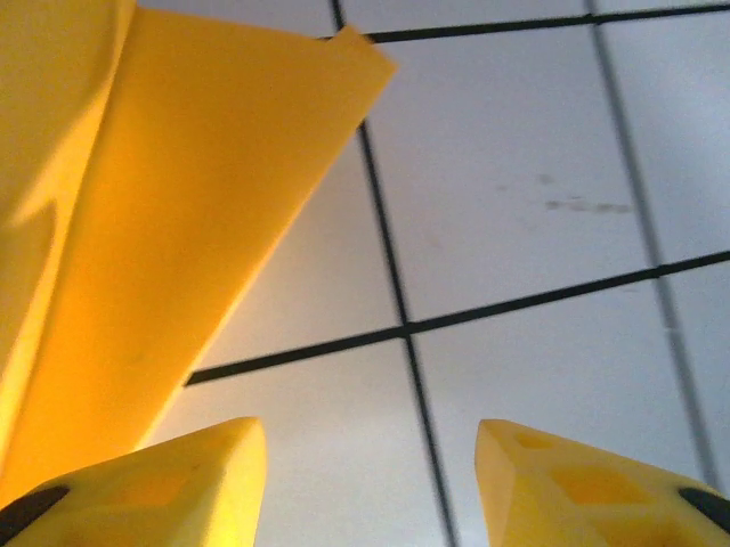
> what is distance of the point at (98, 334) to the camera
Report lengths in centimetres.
12.2 centimetres
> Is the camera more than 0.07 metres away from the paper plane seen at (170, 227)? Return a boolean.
true
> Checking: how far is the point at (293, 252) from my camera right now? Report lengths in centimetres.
14.2 centimetres
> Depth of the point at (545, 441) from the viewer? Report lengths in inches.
3.1 inches
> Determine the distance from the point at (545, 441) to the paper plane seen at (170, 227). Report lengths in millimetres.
110 millimetres
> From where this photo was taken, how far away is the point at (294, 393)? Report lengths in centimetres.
13.8 centimetres
